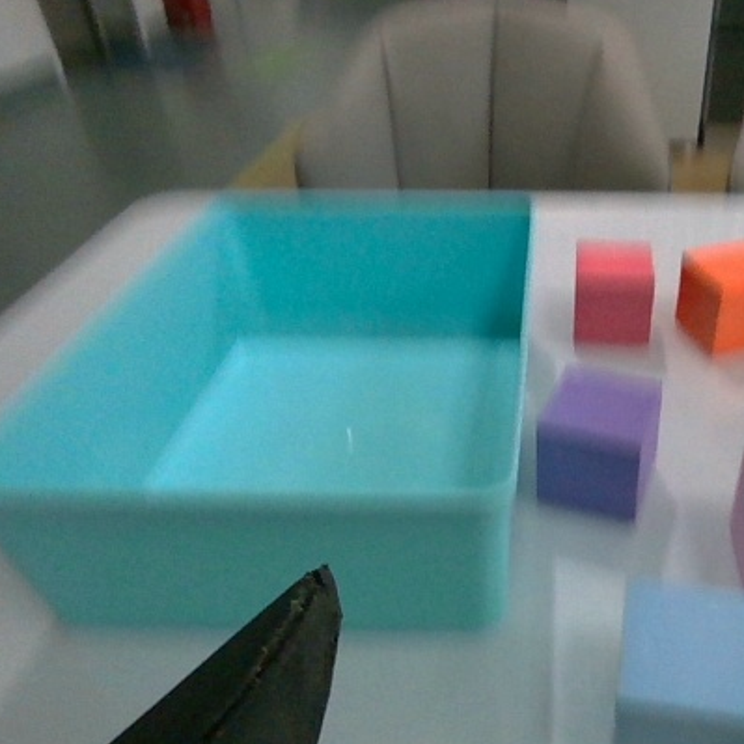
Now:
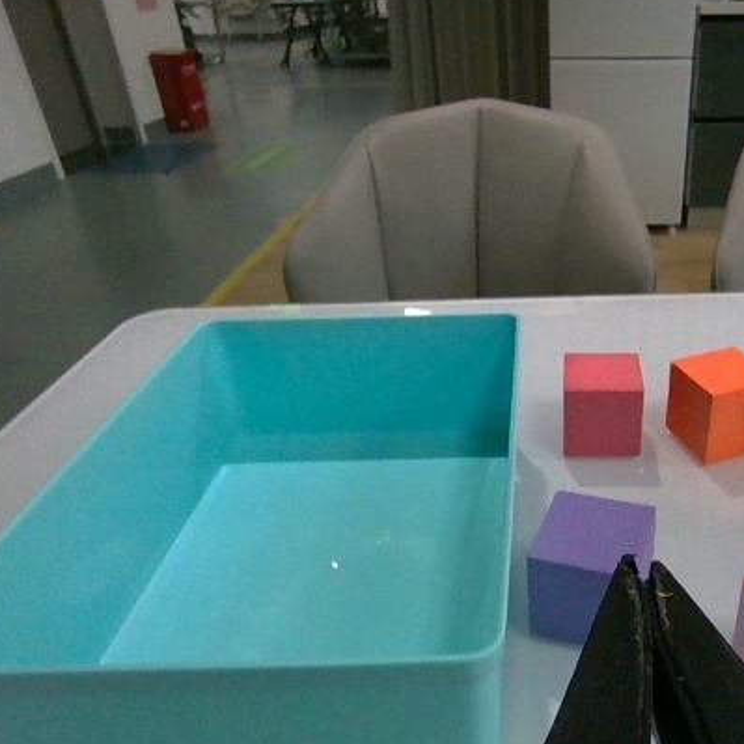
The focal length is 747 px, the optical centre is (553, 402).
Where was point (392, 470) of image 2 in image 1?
[405, 350]
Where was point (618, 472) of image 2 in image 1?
[626, 359]
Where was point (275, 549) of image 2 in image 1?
[292, 418]
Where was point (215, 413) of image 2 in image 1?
[231, 288]
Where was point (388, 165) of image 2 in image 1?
[402, 54]
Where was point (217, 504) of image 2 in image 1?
[234, 376]
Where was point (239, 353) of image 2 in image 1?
[252, 233]
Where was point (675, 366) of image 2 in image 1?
[688, 256]
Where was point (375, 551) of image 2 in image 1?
[389, 422]
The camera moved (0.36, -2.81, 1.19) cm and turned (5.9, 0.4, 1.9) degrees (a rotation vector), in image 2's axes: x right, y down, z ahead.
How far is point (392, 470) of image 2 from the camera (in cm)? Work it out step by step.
Match in image 1: (405, 350)
Lens distortion: small
With the camera's turn undone = (405, 350) rotated by (-5.9, -0.4, -1.9) degrees = (399, 432)
Shift in y = 432 - 470 = -38 px
Pixels from centre = 432 - 402 = 30 px
Depth = (focal length * move down - pixels from centre * move ahead) / shift = (747 * (-2.81) - 30 * 1.19) / (-38) = (-2099.07 - 35.7) / (-38) = -2134.77 / (-38) = 56.2 cm
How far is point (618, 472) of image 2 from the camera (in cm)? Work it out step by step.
Match in image 1: (626, 359)
Lens distortion: small
With the camera's turn undone = (626, 359) rotated by (-5.9, -0.4, -1.9) degrees = (620, 434)
Shift in y = 434 - 472 = -38 px
Pixels from centre = 434 - 402 = 32 px
Depth = (focal length * move down - pixels from centre * move ahead) / shift = (747 * (-2.81) - 32 * 1.19) / (-38) = (-2099.07 - 38.08) / (-38) = -2137.15 / (-38) = 56.2 cm
